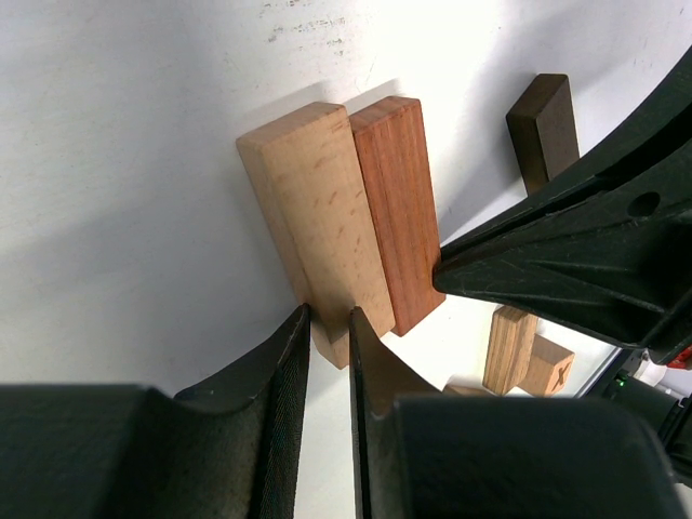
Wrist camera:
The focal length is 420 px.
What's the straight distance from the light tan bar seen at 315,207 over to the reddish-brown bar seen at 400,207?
3.7 centimeters
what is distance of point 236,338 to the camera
14.0 centimeters
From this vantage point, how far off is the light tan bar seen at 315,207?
12.4 centimeters
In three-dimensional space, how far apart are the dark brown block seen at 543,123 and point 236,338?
15.9 centimeters
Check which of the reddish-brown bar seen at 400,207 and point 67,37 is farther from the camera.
the reddish-brown bar seen at 400,207
